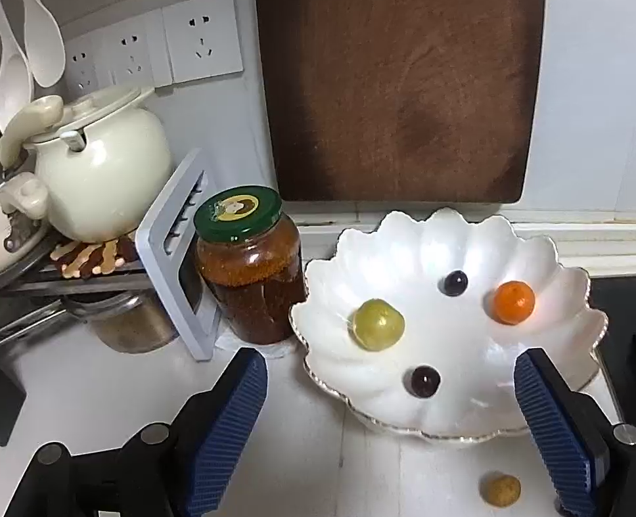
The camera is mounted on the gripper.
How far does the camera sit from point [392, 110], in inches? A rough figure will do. 14in
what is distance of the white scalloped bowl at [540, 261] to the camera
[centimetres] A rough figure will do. 39cm
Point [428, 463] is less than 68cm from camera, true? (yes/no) Yes
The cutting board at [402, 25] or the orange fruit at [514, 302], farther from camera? The orange fruit
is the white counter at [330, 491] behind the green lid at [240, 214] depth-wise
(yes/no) No
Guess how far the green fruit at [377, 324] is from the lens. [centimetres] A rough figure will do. 36cm
